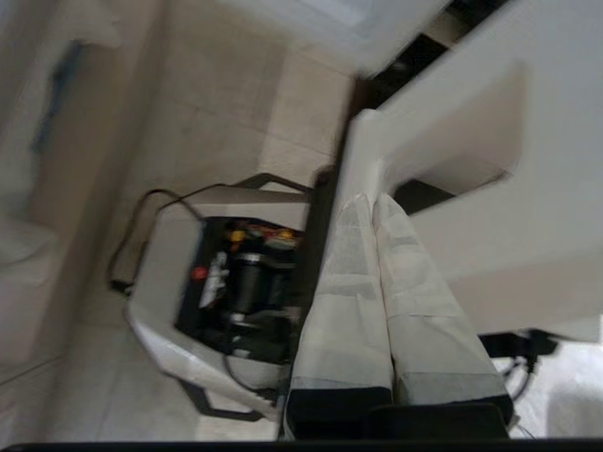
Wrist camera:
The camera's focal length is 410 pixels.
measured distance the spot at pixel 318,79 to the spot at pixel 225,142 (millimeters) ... 447
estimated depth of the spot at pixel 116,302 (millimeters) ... 1092
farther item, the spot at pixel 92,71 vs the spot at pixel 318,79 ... spot at pixel 318,79
